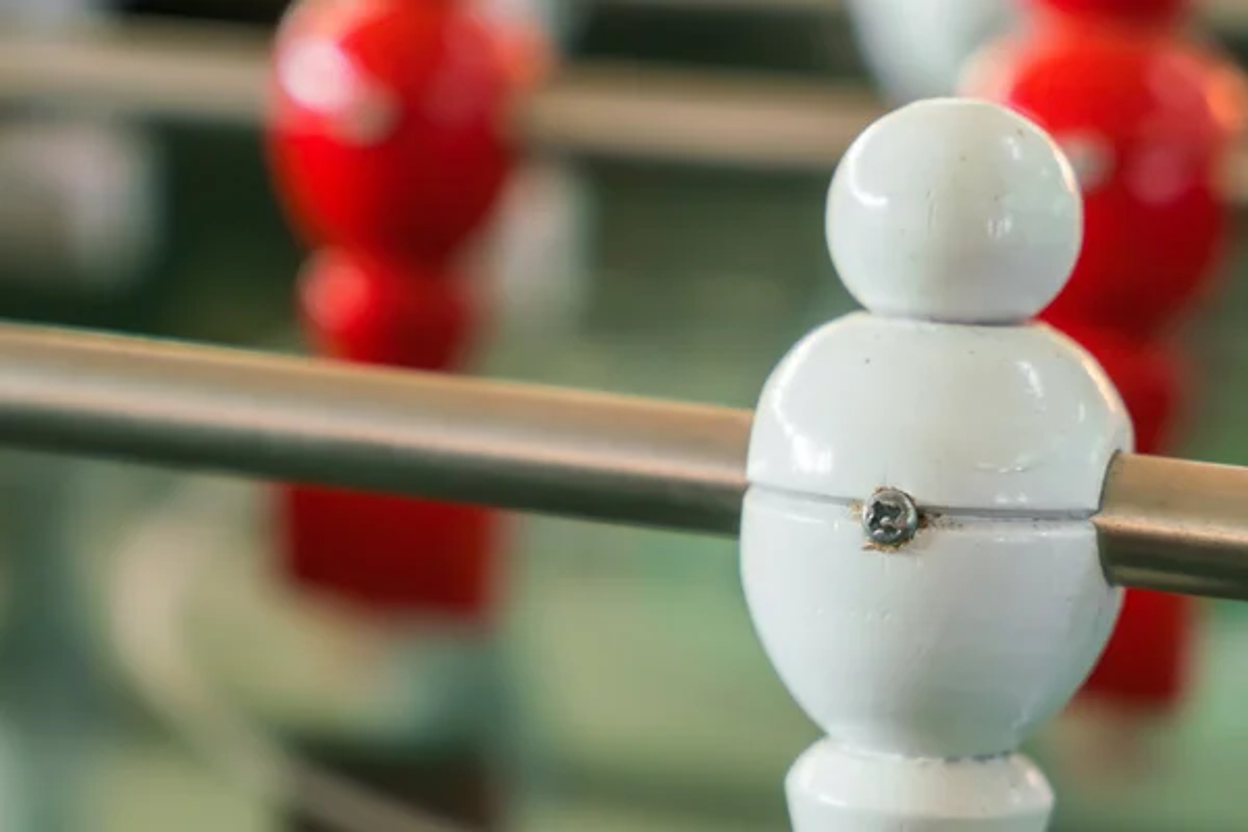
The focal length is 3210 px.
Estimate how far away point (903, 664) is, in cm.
28.6
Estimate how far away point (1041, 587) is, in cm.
28.5
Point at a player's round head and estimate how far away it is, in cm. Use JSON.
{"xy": [955, 215], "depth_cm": 28.8}
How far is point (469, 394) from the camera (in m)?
0.320
